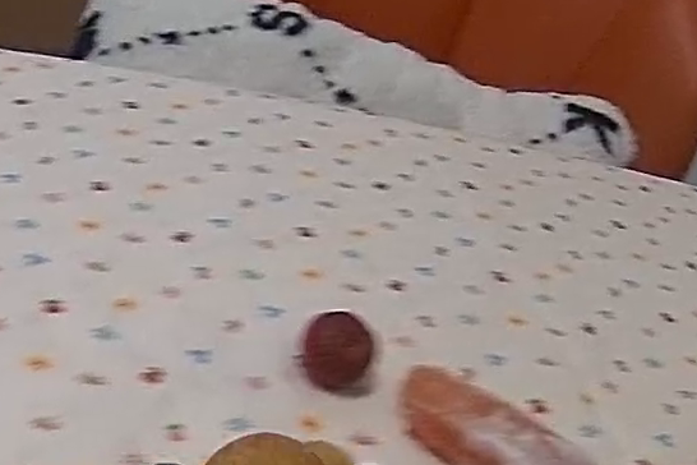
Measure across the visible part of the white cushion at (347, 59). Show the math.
Physical span ~ 46.7 cm
Opposite edges: (86, 7), (625, 115)
Apparent span = sqrt((625 - 86)**2 + (115 - 7)**2) = 550 px
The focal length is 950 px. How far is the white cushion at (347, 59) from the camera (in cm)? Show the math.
Depth = focal length * physical span / apparent span = 950 * 46.7 / 550 = 80.7 cm
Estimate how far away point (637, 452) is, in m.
0.33
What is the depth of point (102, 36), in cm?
77.3
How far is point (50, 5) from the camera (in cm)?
160.4
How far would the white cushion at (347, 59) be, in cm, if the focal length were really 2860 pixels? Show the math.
Depth = focal length * physical span / apparent span = 2860 * 46.7 / 550 = 242.8 cm
